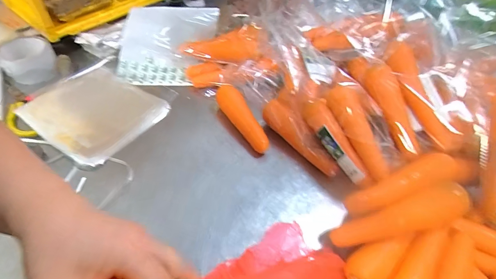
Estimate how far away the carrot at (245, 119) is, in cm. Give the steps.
Opposite edges: (218, 87), (268, 148)
Actual span ≈ 15.0 cm
Span in pixels = √((268 - 218)² + (148 - 87)²) = 79 px
Focal length ≈ 300 px
Distance = focal length · actual span / span in pixels = 300 · 15.0 / 79 = 57.0 cm
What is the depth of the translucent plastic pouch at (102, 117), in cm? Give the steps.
Opposite edges: (15, 112), (170, 106)
Actual span ≈ 30.1 cm
Span in pixels = √((170 - 15)² + (112 - 106)²) = 155 px
Distance = focal length · actual span / span in pixels = 300 · 30.1 / 155 = 58.3 cm
